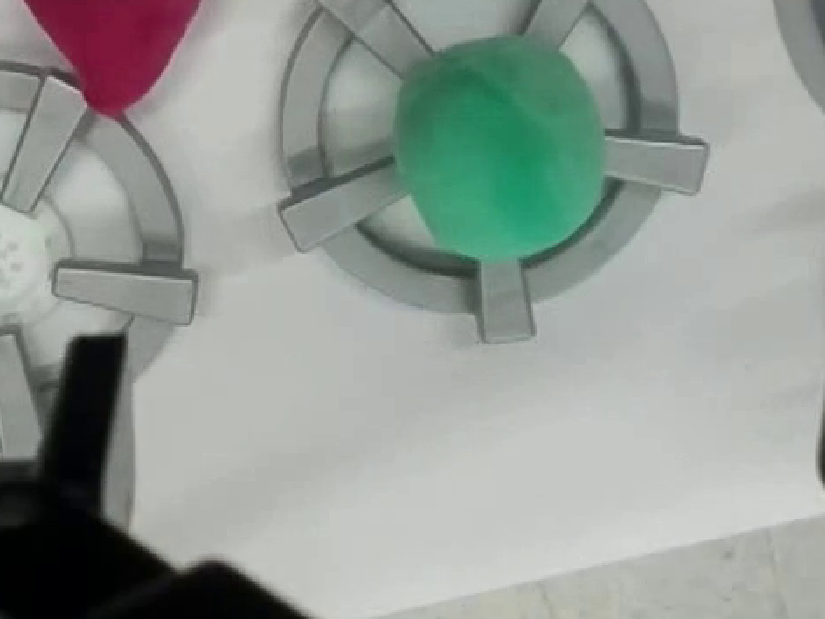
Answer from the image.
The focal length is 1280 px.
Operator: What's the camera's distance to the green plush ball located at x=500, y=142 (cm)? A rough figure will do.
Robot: around 35 centimeters
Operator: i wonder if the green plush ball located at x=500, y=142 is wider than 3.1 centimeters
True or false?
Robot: true
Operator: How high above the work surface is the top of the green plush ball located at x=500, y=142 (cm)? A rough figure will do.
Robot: around 8 centimeters
